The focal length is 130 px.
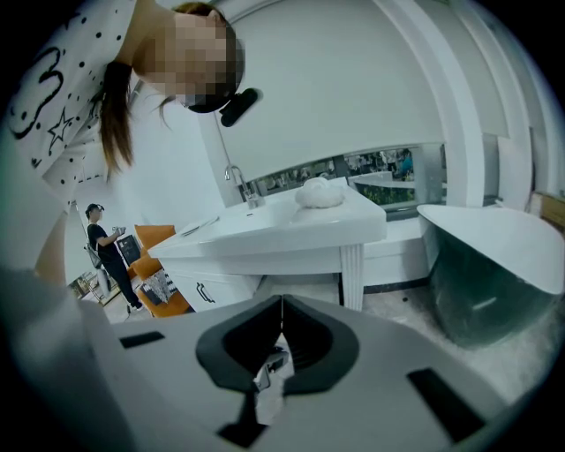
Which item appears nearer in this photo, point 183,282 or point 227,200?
point 183,282

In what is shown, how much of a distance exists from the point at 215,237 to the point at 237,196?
2.553 feet

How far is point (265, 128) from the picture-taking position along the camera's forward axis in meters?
0.757

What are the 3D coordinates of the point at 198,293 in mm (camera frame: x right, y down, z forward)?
(-437, 343, 573)

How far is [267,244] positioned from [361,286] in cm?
24.5

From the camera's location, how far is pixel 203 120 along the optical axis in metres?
0.716

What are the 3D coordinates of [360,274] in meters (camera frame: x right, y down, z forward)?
(0.176, 0.110, 0.268)

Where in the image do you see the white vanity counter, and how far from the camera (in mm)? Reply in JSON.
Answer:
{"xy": [290, 233], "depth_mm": 238}

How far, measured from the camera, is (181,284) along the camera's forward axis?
23.97 inches

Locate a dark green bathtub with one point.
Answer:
[494, 274]

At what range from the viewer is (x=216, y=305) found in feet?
1.835

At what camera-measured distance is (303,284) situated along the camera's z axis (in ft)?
1.372

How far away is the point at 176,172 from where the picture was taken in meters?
0.897

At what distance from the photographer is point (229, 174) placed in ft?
1.887

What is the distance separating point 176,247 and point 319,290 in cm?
50.5

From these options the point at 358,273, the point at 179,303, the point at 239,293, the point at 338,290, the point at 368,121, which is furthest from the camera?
the point at 179,303

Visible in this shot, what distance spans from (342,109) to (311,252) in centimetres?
85.2

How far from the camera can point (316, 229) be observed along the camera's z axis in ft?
0.724
